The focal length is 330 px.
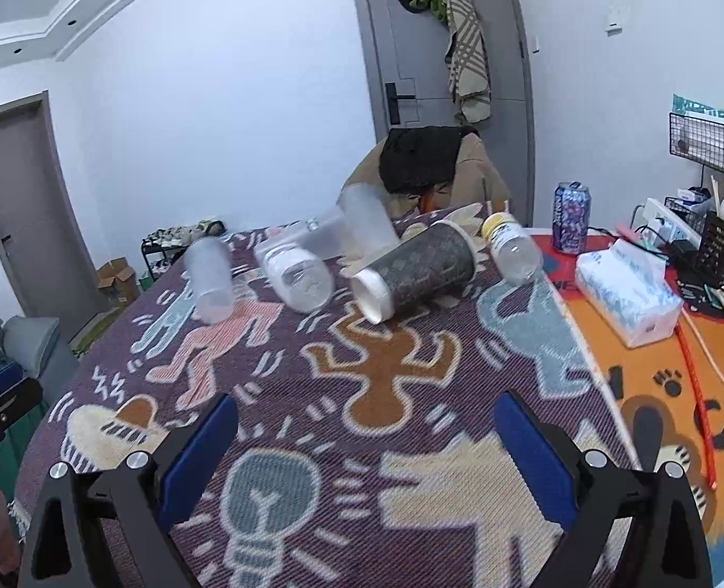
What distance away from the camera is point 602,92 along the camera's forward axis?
0.758 metres

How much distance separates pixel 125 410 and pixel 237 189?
184.8cm

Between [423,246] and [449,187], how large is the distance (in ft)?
2.186

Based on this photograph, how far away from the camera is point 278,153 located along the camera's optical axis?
1743mm

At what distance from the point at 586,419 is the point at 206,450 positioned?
10.81 inches

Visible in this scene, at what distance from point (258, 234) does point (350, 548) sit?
58.9 cm

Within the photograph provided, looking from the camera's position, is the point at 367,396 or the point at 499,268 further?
the point at 499,268

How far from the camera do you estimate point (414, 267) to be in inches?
14.07

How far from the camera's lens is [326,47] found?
1387mm

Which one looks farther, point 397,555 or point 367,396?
point 367,396

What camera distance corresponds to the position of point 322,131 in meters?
1.660

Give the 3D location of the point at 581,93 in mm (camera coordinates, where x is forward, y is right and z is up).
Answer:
(908, 896, 830)

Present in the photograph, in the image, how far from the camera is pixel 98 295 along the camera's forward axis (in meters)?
2.222

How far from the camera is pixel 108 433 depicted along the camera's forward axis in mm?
255

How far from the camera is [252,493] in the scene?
0.210 metres

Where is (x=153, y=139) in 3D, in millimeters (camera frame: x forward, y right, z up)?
(1707, -1435, 1068)

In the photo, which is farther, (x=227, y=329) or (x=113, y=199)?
(x=113, y=199)
